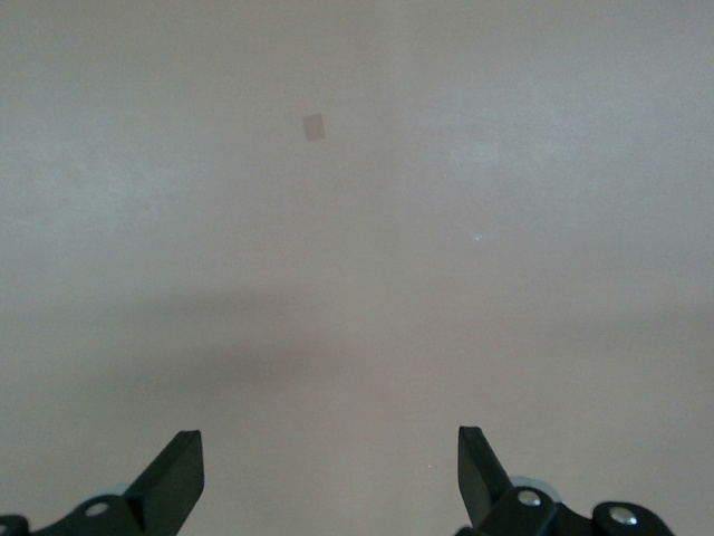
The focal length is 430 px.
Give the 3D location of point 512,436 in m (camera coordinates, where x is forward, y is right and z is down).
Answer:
(0.581, 0.206, 0.220)

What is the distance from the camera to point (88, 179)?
539 mm

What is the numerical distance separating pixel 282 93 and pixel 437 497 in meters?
0.57

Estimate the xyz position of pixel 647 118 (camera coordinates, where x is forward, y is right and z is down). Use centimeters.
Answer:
(52.2, 35.0, -18.8)

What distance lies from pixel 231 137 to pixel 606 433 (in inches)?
24.61

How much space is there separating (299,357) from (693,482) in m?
0.56

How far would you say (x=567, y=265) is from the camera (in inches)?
21.60

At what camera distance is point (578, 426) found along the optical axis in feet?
1.90

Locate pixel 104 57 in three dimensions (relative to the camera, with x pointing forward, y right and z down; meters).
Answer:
(0.518, -0.310, -0.260)

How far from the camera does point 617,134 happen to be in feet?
1.72

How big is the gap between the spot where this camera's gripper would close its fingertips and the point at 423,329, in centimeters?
41.0

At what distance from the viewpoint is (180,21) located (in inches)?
20.12

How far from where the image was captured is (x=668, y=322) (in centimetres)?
55.7

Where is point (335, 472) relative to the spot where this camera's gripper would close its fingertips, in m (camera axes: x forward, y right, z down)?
(0.428, -0.024, 0.213)

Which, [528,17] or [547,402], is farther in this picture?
[547,402]

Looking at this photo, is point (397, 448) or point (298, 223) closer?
point (298, 223)

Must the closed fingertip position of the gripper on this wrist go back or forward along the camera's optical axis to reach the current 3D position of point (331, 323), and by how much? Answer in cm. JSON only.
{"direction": "forward", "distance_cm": 40.1}

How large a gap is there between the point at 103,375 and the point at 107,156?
28.7 centimetres

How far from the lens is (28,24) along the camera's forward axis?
0.51 meters

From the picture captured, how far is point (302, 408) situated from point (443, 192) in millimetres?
337

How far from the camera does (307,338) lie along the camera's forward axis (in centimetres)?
56.8

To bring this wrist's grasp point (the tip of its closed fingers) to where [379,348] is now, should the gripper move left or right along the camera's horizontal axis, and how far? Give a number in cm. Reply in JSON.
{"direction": "right", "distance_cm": 3.6}

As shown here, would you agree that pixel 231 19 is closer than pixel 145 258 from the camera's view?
Yes

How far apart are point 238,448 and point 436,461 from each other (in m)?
0.27

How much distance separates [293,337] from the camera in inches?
22.36
